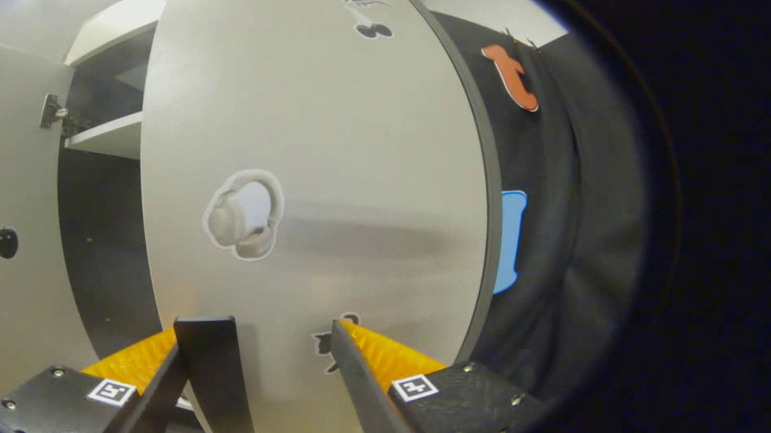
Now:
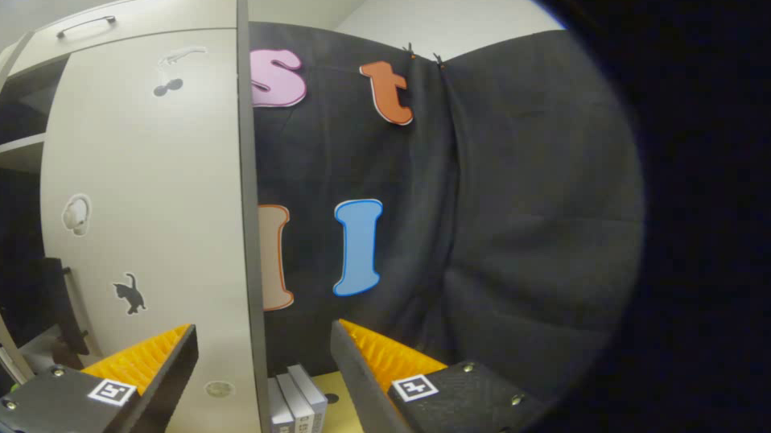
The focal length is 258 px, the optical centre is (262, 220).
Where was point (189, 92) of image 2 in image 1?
[400, 42]
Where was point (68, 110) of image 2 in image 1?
[221, 54]
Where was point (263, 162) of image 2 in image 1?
hidden
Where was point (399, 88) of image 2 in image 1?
[519, 73]
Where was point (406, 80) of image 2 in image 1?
[521, 65]
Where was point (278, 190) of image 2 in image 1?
hidden
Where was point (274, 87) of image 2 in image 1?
hidden
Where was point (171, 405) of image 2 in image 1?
on the gripper
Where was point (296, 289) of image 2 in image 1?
hidden
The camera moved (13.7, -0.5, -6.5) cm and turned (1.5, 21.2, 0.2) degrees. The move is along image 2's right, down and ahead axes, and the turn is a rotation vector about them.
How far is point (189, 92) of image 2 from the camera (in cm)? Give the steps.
In image 1: (400, 42)
Lens distortion: too large to triangulate
Estimated depth ≈ 25.0 cm
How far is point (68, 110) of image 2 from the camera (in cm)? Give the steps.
In image 1: (221, 54)
Lens distortion: too large to triangulate
Estimated depth ≈ 22.2 cm
